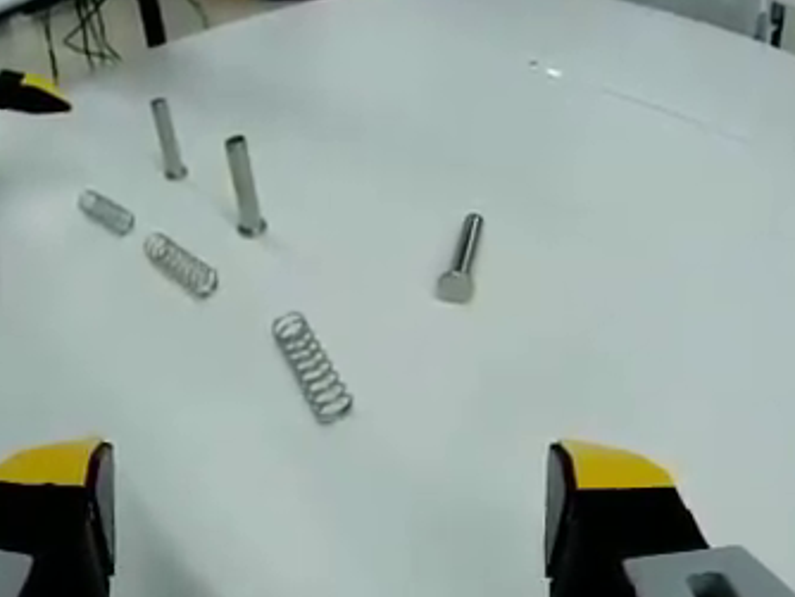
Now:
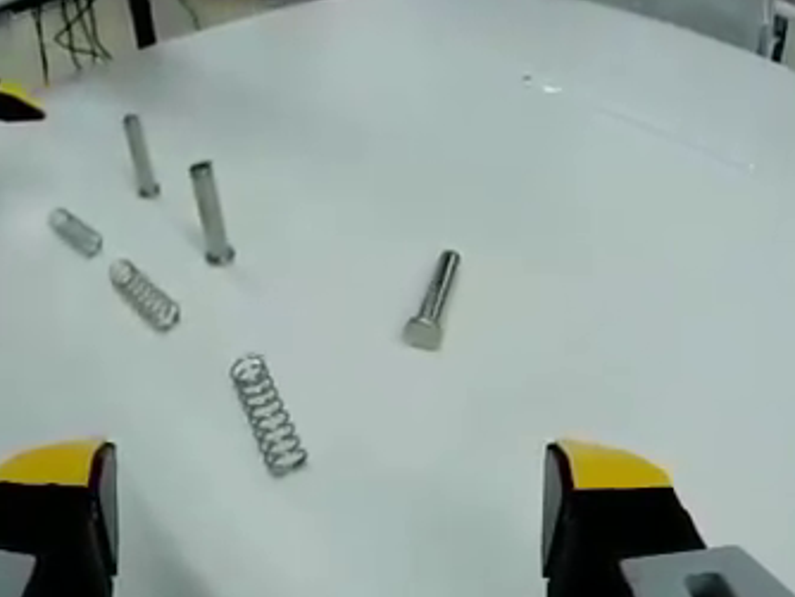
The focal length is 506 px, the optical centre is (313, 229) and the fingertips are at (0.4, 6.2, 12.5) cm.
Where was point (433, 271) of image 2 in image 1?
[459, 233]
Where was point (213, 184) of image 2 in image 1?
[246, 158]
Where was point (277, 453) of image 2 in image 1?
[323, 401]
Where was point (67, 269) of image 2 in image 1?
[99, 248]
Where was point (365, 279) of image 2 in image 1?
[394, 242]
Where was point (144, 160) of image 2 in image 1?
[171, 143]
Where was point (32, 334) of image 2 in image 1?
[68, 310]
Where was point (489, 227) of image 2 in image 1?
[506, 195]
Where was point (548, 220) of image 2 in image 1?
[560, 188]
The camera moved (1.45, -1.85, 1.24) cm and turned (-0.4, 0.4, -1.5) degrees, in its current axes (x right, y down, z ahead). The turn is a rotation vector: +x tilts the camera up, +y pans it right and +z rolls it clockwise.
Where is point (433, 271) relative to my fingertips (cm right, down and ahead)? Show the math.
Match in image 1: (459, 233)
Lens distortion: small
Corrected for the turn = (459, 233) rotated by (0.4, -0.4, 1.5) degrees = (455, 233)
Disparity in y = 233 − 271 = -38 px
Pixels from centre = 233 − 229 = 4 px
Depth = (focal length × move down − pixels from centre × move ahead) / disparity = (506 × (-1.85) − 4 × 1.24) / (-38) = (-936.1 − 4.96) / (-38) = -941.06 / (-38) = 24.8 cm
Right of the camera = (x − centre x) × depth / focal length = (433 − 313) × 24.8 / 506 = 5.9 cm
Down from the camera = (y − centre y) × depth / focal length = (271 − 229) × 24.8 / 506 = 2.1 cm
From the fingertips = (right, down, depth) − fingertips = (5.9, 2.1, 24.8) − (0.4, 6.2, 12.5) = (5.5, -4.1, 12.3) cm
Would closing now pinch that exact spot? no
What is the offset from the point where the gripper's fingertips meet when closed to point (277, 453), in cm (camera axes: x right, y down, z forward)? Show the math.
Match in image 1: (323, 401)
Lens distortion: too large to triangulate
Depth by eye ≈ 17.7 cm
Right of the camera ≈ -1.4 cm
Down from the camera ≈ 8.4 cm
From the fingertips = (right, down, depth) − fingertips = (-1.4, 8.4, 17.7) − (0.4, 6.2, 12.5) = (-1.8, 2.2, 5.2) cm
Would closing now pinch that exact spot? no
